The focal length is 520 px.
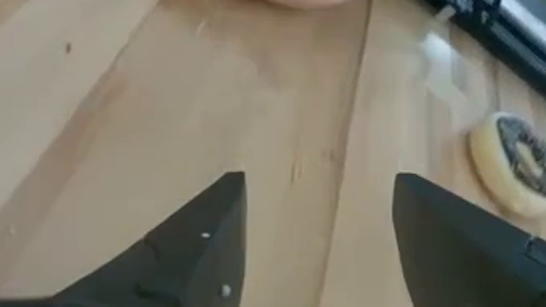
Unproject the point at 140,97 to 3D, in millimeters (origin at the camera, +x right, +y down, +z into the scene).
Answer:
(-63, -27, 248)

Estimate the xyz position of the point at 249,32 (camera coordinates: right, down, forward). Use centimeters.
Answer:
(-1.4, -7.4, 31.8)

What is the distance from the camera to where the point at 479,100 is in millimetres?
454

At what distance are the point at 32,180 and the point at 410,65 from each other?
0.998 ft

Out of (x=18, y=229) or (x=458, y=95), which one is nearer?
(x=18, y=229)

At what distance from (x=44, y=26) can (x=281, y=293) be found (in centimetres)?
16.2

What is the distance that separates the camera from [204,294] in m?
0.068

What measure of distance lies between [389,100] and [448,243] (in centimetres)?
29.7

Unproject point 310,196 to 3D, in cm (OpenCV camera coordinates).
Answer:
(2.0, 2.2, 28.1)

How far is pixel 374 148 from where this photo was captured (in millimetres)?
335

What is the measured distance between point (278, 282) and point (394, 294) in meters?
0.074

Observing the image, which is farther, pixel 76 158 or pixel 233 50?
pixel 233 50

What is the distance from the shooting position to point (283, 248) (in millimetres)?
255

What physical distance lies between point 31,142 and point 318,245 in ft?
0.468

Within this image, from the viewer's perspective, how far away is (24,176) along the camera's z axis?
0.200 meters

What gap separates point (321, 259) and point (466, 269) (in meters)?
0.190

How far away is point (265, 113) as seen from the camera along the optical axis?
0.292m

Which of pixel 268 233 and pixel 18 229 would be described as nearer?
pixel 18 229

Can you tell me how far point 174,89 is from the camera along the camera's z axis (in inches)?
10.31

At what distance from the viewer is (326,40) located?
0.363 metres

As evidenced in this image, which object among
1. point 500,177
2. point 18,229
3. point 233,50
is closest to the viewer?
point 18,229

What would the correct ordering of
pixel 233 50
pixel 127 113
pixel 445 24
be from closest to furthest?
1. pixel 127 113
2. pixel 233 50
3. pixel 445 24

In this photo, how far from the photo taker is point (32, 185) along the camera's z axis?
0.658 ft
